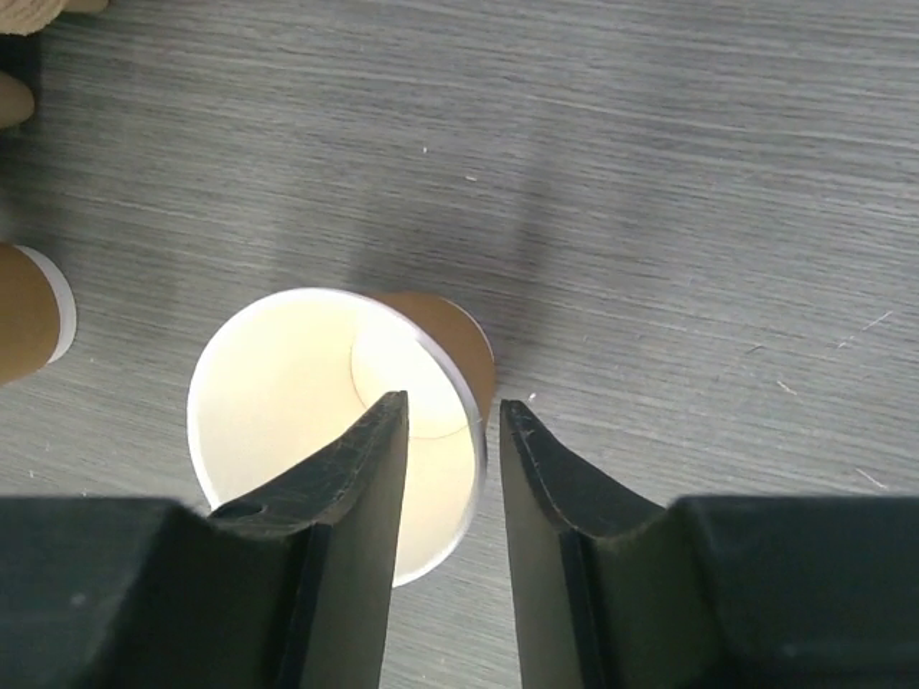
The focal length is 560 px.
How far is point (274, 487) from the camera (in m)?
0.084
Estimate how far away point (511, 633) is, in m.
0.261
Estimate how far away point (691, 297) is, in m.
0.211
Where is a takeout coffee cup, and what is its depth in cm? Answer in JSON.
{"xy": [305, 359], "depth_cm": 19.4}
